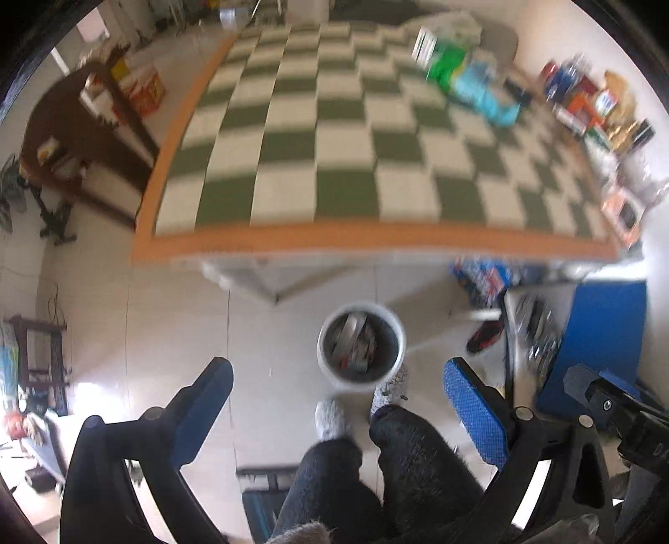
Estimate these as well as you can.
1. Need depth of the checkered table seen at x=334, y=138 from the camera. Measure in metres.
In this image, the depth of the checkered table seen at x=334, y=138 is roughly 0.305m.
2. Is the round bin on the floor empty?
No, it has things in it.
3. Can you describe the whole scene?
The view looks down into a cluttered room with a pale tiled floor, where a table with a green and white checkered top and an orange-brown edge stands across the top. A round bin sits on the floor in front of it, near the feet of a person in dark trousers and light socks. Assorted items are piled at the table's right side, a brown chair is to the left, and black gripper arms with blue pads reach in from the bottom.
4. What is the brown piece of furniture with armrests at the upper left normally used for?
Sitting on.
